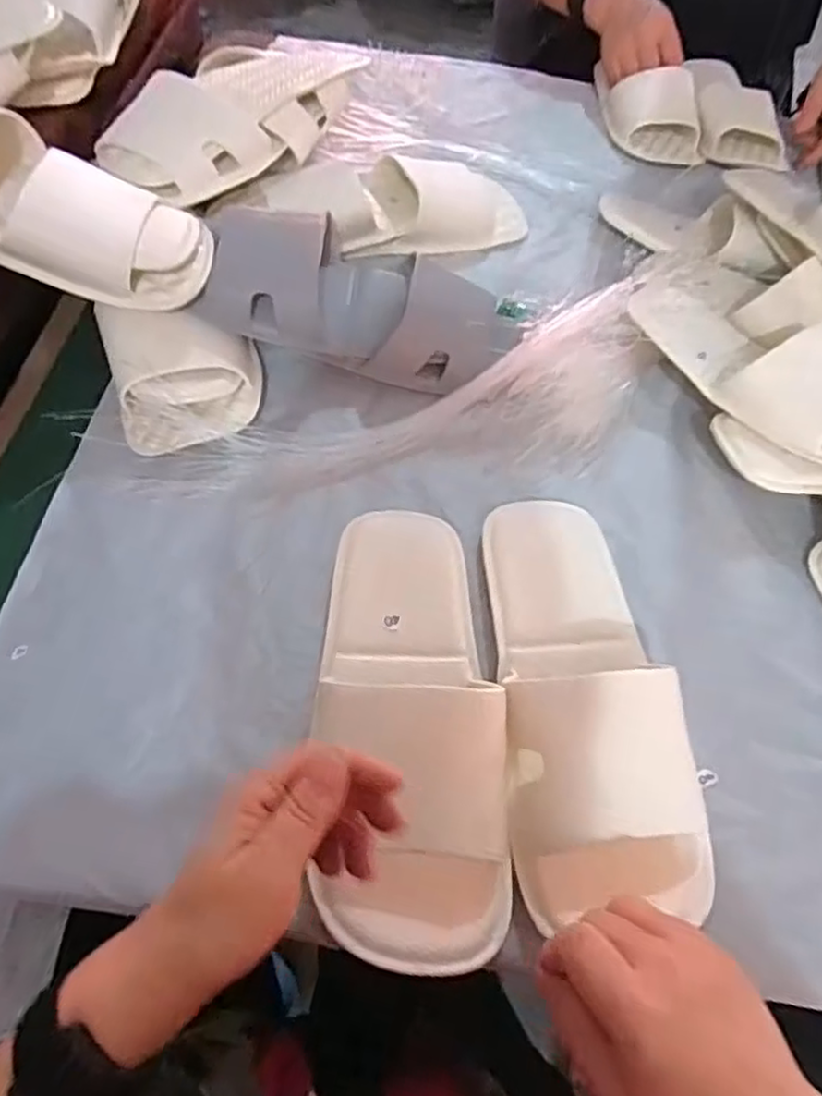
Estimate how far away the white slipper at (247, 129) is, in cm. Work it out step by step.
Edges: (96, 143), (346, 102)
Actual size parallel to the image plane ≈ 22.2 cm
Size in pixels = √((346 − 96)² + (143 − 102)²) = 253 px
Focal length ≈ 680 px
Depth = focal length × actual size / size in pixels = 680 × 22.2 / 253 = 59.7 cm
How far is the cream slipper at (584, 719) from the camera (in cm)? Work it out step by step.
Edges: (537, 499), (576, 919)
Actual size parallel to the image plane ≈ 25.8 cm
Size in pixels = √((576 − 537)² + (919 − 499)²) = 422 px
Depth = focal length × actual size / size in pixels = 680 × 25.8 / 422 = 41.6 cm
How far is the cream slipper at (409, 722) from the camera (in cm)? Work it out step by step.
Edges: (409, 512), (409, 975)
Actual size parallel to the image plane ≈ 27.3 cm
Size in pixels = 975 − 512 = 463 px
Depth = focal length × actual size / size in pixels = 680 × 27.3 / 463 = 40.1 cm
